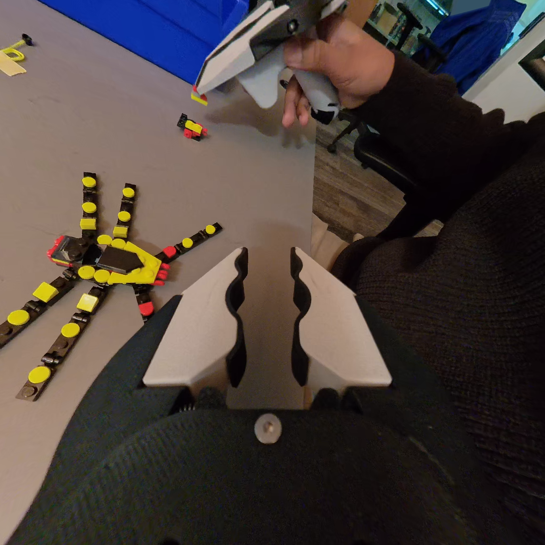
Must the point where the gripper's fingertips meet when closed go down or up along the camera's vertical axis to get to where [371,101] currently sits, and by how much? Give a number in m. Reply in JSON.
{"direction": "up", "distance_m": 0.185}

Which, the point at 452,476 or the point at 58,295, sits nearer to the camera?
the point at 452,476

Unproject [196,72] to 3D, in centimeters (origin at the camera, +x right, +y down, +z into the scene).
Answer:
(-9.3, -24.5, 28.0)

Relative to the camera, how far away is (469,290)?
0.188 meters

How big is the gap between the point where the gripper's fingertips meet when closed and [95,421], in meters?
0.118

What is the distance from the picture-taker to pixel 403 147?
30.0cm

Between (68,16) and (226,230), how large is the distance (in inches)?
11.78

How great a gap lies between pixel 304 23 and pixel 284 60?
34mm

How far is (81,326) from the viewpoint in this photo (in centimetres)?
13.6

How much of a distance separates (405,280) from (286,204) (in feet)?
0.495

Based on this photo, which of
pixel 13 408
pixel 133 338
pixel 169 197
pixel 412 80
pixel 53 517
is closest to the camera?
pixel 53 517

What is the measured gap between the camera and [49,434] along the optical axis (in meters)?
0.116

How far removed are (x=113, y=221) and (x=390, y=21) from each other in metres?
6.719

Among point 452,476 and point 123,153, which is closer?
point 452,476

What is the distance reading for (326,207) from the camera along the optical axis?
150.8 cm

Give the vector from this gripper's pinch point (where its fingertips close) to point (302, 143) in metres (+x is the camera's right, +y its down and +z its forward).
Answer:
(0.046, -0.183, 0.197)

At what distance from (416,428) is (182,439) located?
5.3 centimetres

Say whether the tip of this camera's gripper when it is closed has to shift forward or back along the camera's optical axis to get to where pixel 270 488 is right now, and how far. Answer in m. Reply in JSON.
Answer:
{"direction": "back", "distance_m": 0.111}

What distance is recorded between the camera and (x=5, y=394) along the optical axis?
0.378ft

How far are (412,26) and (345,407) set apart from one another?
2.537 m

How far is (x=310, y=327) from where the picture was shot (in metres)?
0.080

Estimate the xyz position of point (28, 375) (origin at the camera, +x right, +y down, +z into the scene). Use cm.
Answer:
(-12.5, 5.3, 11.7)

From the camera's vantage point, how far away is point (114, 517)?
3.9 centimetres

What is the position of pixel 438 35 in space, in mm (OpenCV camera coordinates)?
(1093, -1564, 1506)

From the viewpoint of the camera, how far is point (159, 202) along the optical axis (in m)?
0.200

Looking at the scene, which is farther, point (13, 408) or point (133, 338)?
point (13, 408)

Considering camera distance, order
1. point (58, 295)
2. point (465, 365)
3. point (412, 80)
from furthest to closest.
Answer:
1. point (412, 80)
2. point (465, 365)
3. point (58, 295)
